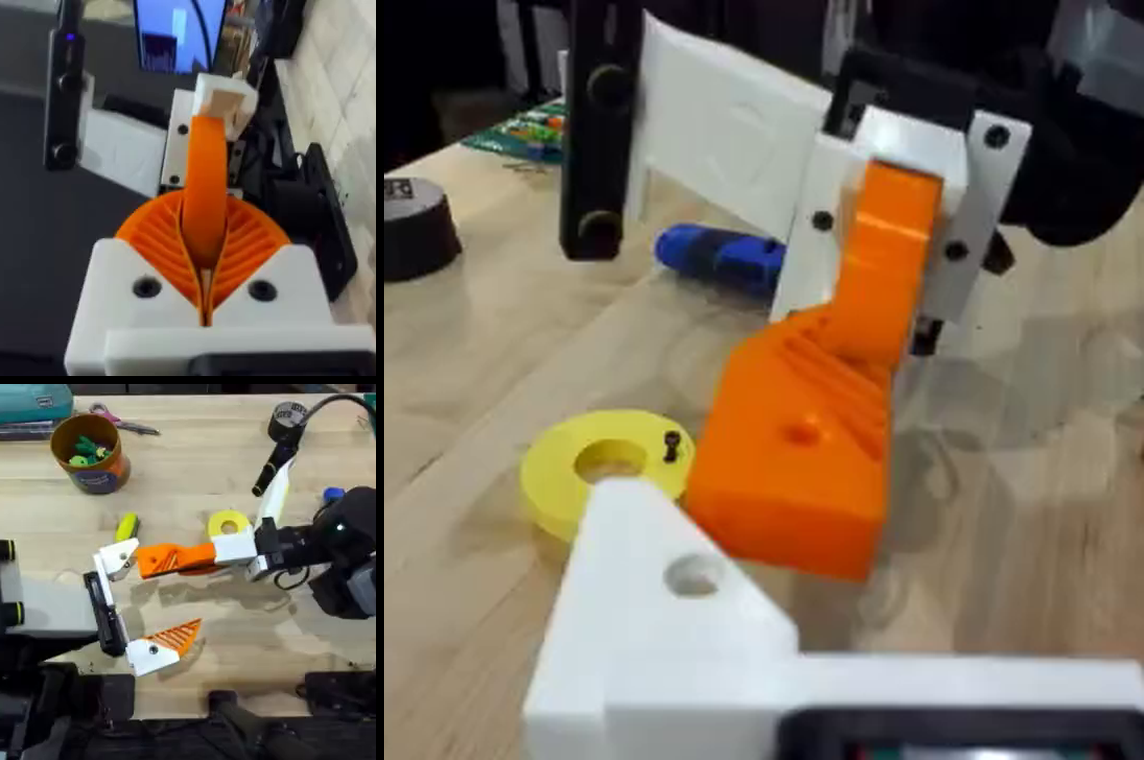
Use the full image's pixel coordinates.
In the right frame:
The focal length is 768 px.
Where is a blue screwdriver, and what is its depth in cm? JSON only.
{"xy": [724, 252], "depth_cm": 55.6}
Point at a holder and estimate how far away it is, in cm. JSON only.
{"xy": [675, 613], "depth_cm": 13.5}
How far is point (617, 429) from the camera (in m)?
0.414
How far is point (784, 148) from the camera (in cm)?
28.9
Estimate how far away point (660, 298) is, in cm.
56.4
